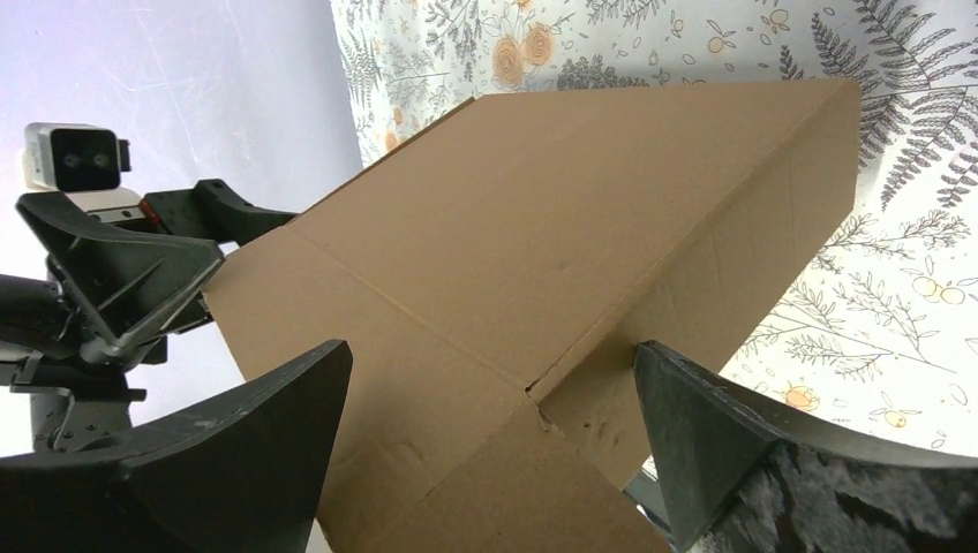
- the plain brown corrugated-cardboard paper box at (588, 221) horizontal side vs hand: right
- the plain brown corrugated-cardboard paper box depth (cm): 18
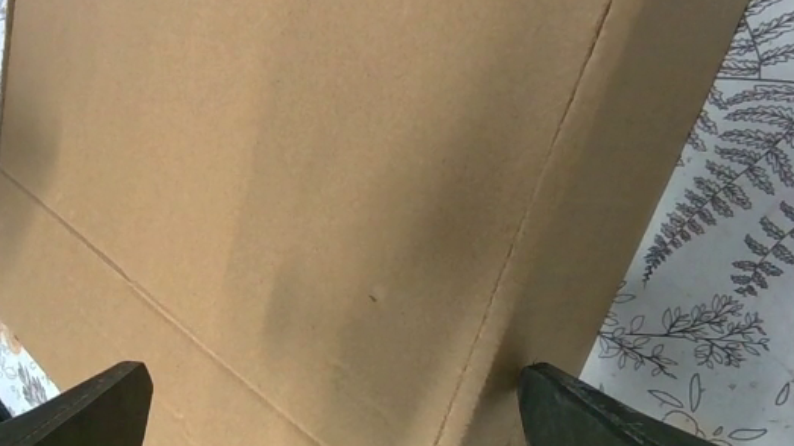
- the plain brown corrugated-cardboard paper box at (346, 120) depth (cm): 16
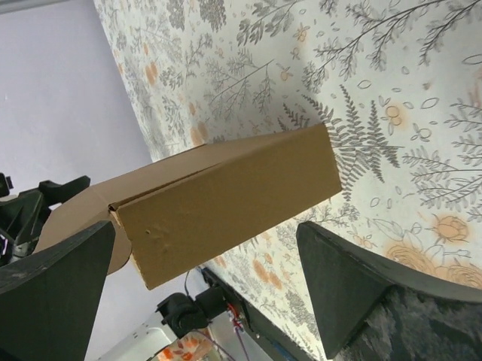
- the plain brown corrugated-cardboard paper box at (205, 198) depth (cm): 23
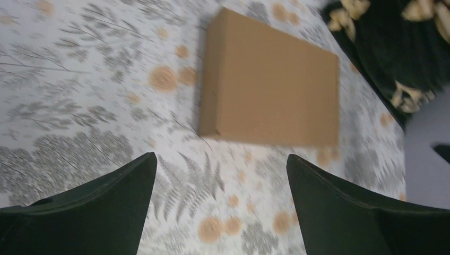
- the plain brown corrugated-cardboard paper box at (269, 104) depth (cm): 35
